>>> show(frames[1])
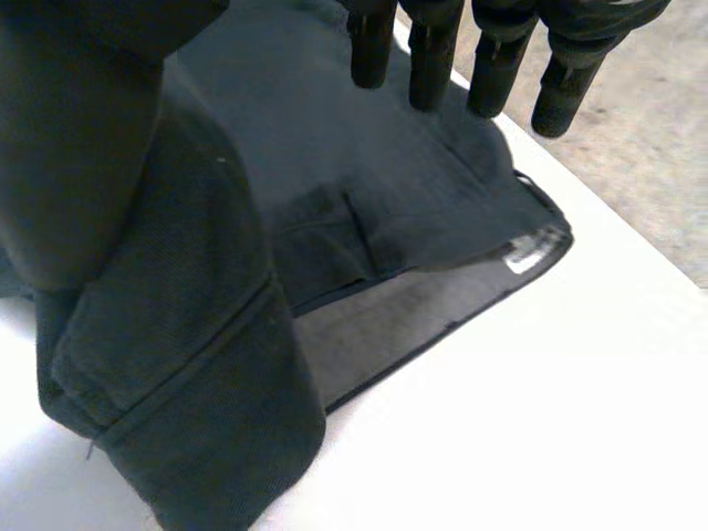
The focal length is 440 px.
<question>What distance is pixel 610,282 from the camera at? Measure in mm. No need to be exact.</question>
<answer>I'd say 395 mm.</answer>
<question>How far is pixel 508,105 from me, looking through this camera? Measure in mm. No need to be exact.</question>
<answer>Somewhere near 608 mm.</answer>
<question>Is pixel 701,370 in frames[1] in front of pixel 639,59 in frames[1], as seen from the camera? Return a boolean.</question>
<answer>True</answer>
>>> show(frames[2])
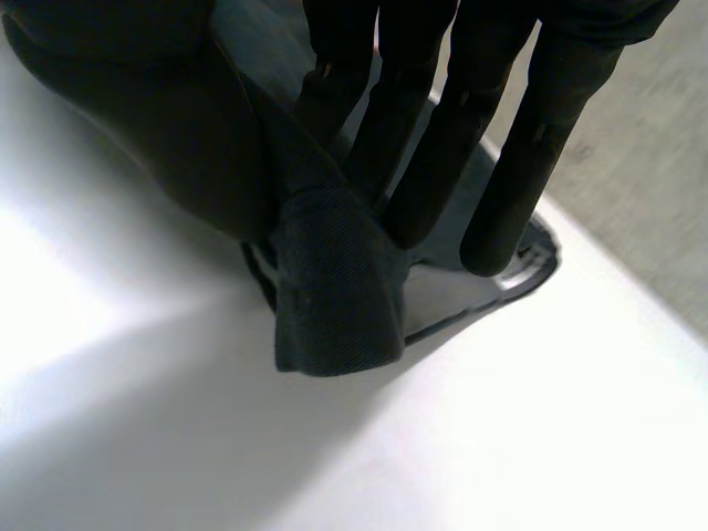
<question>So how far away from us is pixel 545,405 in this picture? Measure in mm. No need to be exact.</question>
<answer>268 mm, roughly.</answer>
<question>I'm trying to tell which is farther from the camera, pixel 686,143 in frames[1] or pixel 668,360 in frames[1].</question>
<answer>Pixel 686,143 in frames[1] is the more distant one.</answer>
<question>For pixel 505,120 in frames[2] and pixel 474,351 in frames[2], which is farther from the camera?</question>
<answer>Pixel 505,120 in frames[2] is the farther one.</answer>
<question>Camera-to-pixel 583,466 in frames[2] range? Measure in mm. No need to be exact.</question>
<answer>249 mm from the camera.</answer>
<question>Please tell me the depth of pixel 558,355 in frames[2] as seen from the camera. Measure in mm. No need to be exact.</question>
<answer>315 mm, roughly.</answer>
